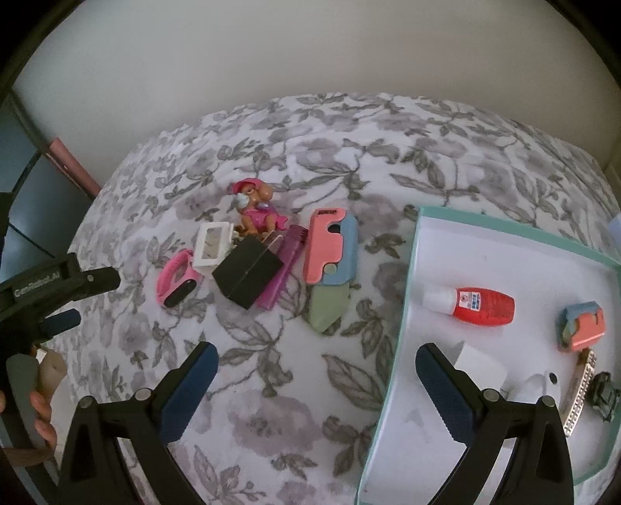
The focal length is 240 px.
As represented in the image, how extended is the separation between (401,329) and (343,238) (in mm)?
87

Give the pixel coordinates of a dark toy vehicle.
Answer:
[604,394]

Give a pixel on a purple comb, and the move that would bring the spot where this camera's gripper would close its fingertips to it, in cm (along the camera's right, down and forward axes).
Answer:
[281,272], offset (-2.9, -3.7, 7.3)

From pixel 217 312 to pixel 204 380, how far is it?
0.429 feet

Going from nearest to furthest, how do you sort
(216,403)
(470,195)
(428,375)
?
(428,375)
(216,403)
(470,195)

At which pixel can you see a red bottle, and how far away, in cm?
(476, 305), 14.0 cm

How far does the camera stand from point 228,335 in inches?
7.82

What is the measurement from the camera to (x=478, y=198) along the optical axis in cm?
19.3

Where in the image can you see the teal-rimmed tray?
[410, 296]

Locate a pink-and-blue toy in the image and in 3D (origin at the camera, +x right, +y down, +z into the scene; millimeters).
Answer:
(330, 253), at (12, -16, 187)

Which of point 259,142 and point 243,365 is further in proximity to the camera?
point 259,142

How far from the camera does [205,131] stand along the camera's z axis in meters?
0.39

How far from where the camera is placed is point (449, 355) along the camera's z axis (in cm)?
14.8

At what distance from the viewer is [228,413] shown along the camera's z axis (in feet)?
0.55

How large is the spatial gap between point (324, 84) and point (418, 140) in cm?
25.2

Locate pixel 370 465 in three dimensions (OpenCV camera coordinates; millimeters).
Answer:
(40, 139, 128)

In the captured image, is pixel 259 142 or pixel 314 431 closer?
pixel 314 431

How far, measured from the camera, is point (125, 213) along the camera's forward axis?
1.155ft

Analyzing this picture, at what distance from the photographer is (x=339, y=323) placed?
7.16 inches

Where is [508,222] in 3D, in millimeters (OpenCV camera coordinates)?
(162, -43, 148)

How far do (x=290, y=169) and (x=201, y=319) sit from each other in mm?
192

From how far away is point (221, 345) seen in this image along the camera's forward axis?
0.20 meters

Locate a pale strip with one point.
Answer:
[580, 392]
